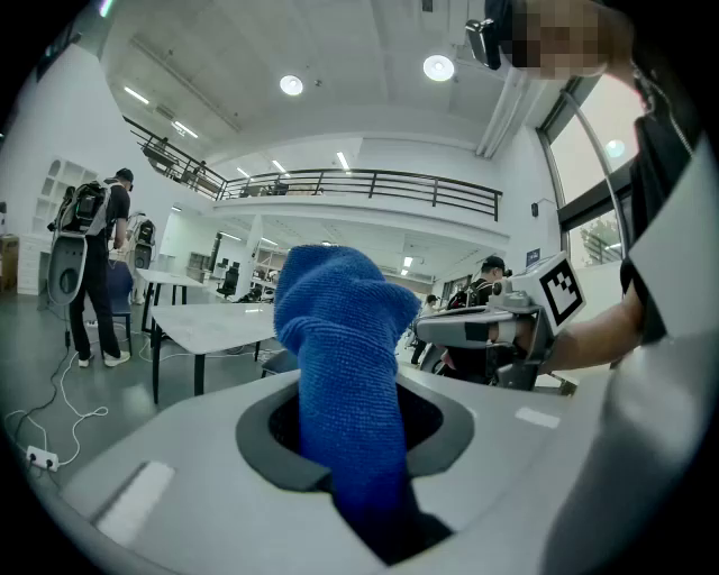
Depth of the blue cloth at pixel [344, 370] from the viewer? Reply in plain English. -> In camera coordinates, the blue cloth at pixel [344, 370] has a depth of 3 in.
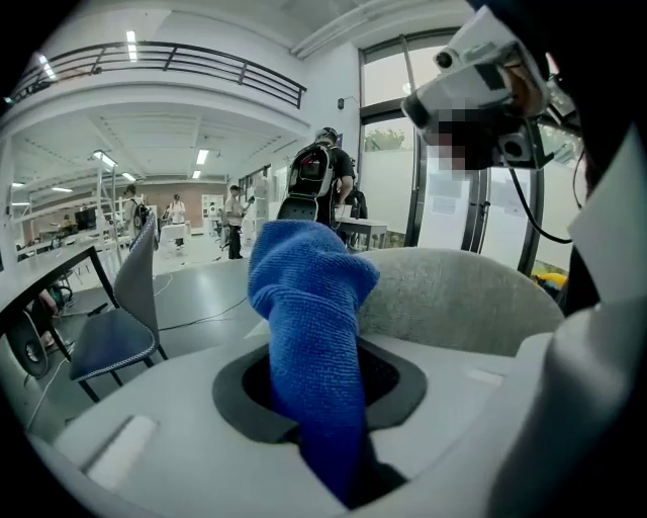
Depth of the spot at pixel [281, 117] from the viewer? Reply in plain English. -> In camera coordinates, the spot at pixel [281, 117] has a depth of 81 in.
